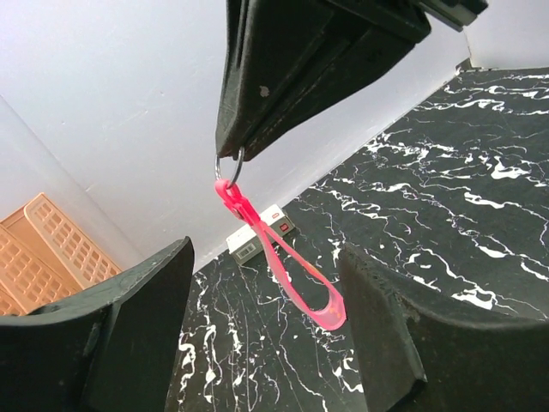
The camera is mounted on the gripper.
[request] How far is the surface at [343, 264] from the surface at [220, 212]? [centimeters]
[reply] About 53.7 centimetres.
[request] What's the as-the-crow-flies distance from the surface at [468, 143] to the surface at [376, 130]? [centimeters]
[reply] About 21.7 centimetres.
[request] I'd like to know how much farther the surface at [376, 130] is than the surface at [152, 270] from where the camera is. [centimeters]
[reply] About 57.6 centimetres.
